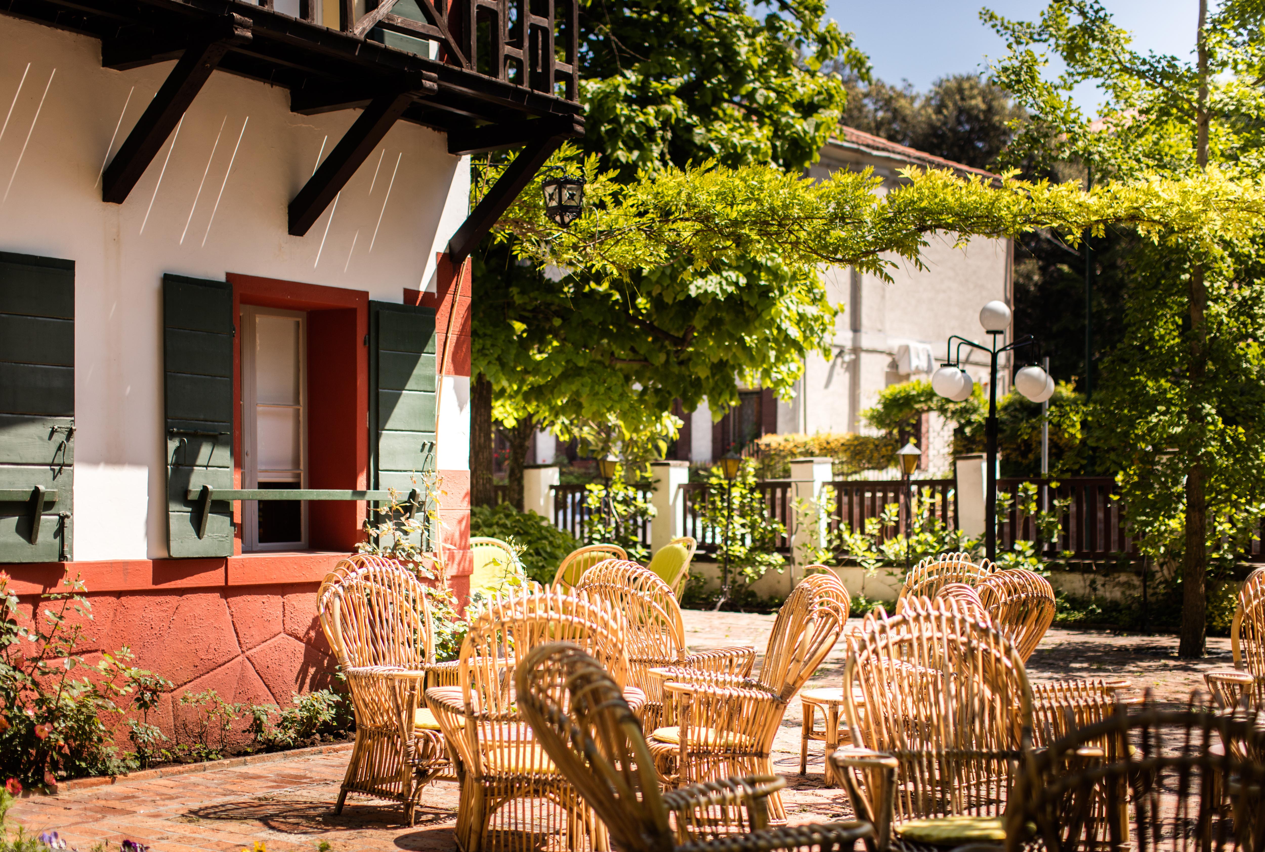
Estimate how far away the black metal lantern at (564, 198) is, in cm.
785.9
